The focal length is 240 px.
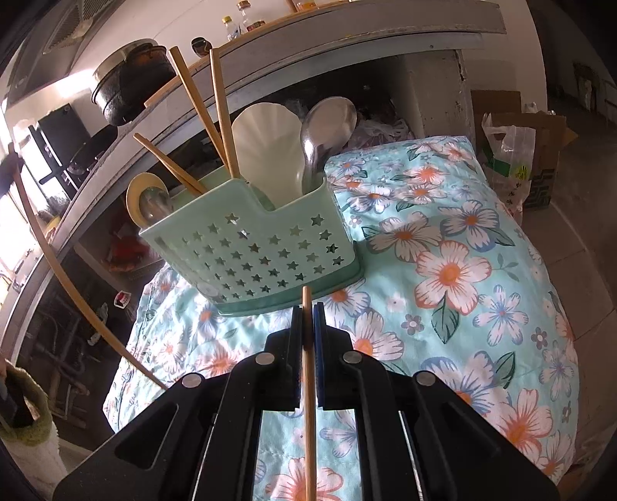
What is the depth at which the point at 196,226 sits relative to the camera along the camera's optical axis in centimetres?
17.3

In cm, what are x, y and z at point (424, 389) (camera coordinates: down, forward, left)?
(4.2, 5.8, -3.7)

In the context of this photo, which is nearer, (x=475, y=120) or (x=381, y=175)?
(x=381, y=175)

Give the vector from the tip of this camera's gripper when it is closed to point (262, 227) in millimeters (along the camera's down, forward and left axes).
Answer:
(-57, 49, 34)

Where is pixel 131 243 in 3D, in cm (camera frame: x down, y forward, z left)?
(-5.4, 91.7, 83.8)

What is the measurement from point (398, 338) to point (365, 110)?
67.5cm

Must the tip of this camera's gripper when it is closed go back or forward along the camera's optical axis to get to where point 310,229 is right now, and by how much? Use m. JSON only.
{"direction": "forward", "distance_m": 0.056}

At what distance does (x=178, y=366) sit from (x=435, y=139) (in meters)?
0.548

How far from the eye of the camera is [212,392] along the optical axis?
6.5 cm

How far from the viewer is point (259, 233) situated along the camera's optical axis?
0.182 metres

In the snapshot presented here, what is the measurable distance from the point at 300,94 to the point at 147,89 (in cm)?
45.1

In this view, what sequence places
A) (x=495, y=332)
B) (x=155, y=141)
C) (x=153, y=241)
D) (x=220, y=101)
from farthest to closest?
(x=155, y=141), (x=153, y=241), (x=495, y=332), (x=220, y=101)

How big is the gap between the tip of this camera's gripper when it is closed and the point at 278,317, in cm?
11.6

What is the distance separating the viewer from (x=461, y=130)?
14.64 inches

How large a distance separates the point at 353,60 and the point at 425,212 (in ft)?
1.003

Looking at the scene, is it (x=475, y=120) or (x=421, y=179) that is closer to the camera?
(x=421, y=179)

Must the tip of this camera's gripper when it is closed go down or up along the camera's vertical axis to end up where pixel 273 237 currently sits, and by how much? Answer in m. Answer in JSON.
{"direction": "up", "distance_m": 0.050}

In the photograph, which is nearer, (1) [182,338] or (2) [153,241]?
(2) [153,241]

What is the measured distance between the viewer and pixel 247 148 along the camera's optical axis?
0.610 ft

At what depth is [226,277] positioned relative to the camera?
218mm

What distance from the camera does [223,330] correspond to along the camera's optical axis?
258 millimetres

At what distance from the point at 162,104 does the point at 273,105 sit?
0.336 meters

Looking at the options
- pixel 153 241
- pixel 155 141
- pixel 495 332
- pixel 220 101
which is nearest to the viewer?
pixel 220 101

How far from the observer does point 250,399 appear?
5.9 centimetres

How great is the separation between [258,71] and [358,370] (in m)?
0.414

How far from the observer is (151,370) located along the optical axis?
10.07 inches

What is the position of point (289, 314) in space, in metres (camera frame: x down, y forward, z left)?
(0.060, 0.234, 0.017)
